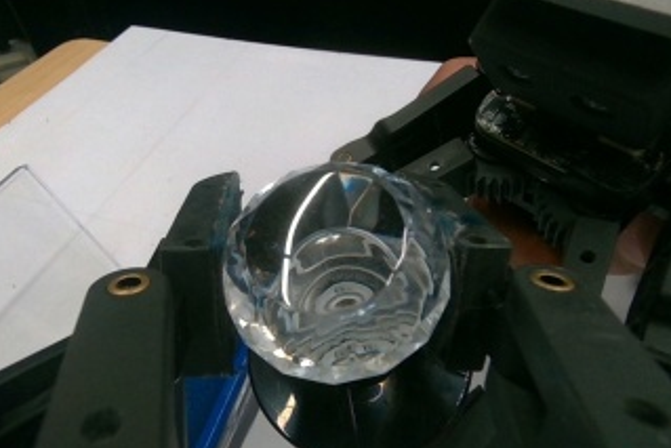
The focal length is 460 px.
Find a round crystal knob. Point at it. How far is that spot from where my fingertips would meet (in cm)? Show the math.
Where the fingertips would meet: pixel (315, 222), depth ~ 10.8 cm
Round crystal knob: pixel (335, 257), depth ~ 8.5 cm
Ahead = object depth - fingertip depth = 8.5 - 10.8 = -2.3 cm
Right of the fingertips ~ 0.3 cm
Down from the fingertips ~ 0.7 cm
Straight-line distance = sqrt(ahead**2 + right**2 + down**2) = sqrt((-2.3)**2 + 0.3**2 + 0.7**2) = 2.4 cm
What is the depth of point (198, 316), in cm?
8.3
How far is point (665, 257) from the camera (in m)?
0.107
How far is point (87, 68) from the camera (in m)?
0.468
